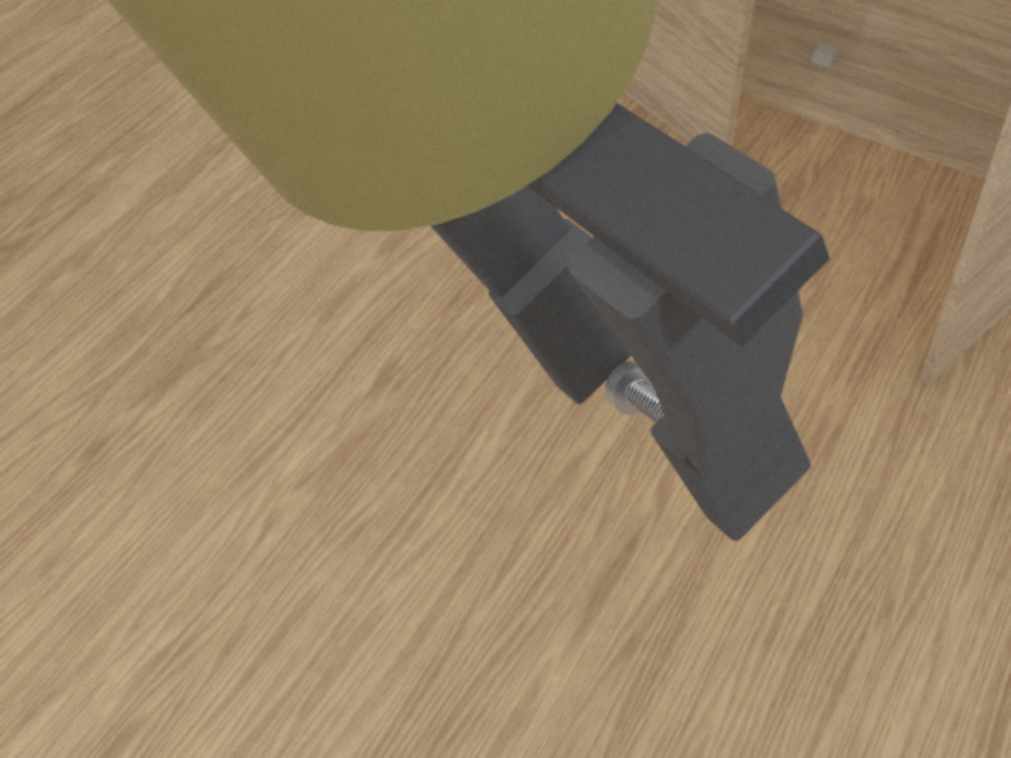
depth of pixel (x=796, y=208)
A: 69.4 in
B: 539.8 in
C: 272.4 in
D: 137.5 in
A
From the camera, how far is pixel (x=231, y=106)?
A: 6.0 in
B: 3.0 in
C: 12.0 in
A
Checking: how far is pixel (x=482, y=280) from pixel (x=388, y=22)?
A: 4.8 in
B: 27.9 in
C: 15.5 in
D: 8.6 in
A
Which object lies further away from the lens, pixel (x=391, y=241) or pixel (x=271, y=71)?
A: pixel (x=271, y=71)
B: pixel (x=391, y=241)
B
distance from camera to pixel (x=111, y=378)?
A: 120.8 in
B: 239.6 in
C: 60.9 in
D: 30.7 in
C
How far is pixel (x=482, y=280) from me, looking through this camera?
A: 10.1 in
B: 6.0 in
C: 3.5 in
A
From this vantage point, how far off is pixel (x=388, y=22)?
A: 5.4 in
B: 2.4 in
A
